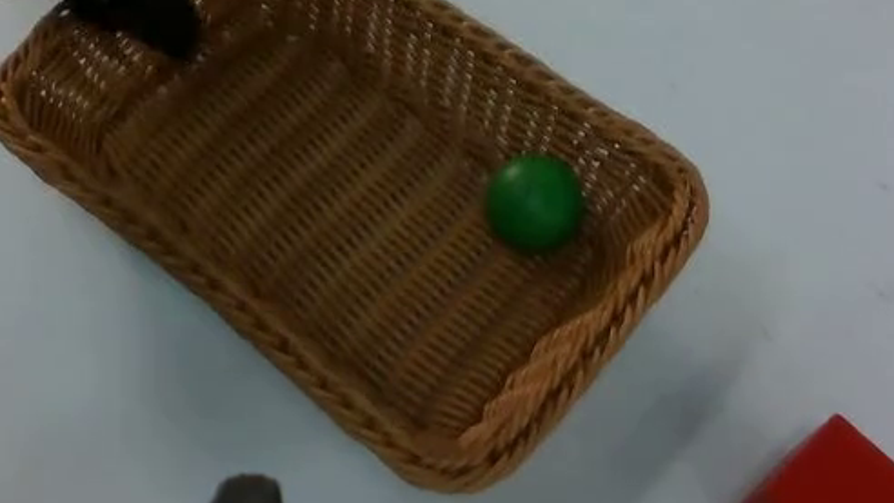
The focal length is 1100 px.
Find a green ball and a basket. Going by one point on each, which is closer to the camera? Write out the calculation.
Green ball: pixel (535, 191), depth ≈ 49.9 cm
Basket: pixel (300, 169), depth ≈ 55.0 cm
Depths: 49.9 < 55.0
Closer: green ball
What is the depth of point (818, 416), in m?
0.509
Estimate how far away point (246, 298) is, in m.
0.456
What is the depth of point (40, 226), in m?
0.542
